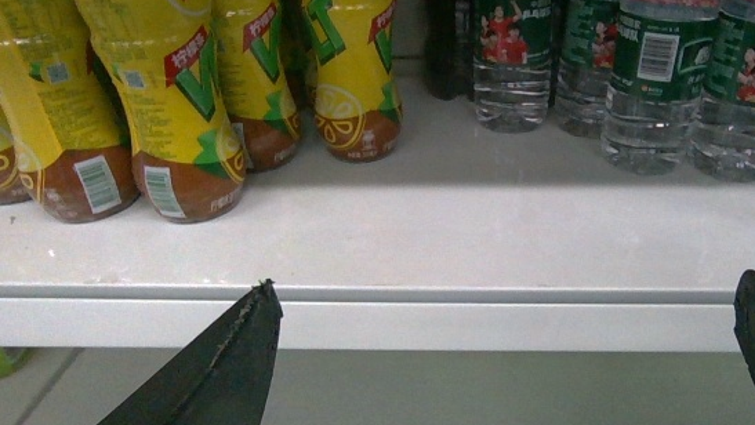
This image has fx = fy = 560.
the yellow bottles depth (from camera): 0.30 m
the yellow bottles left or right of hand: left
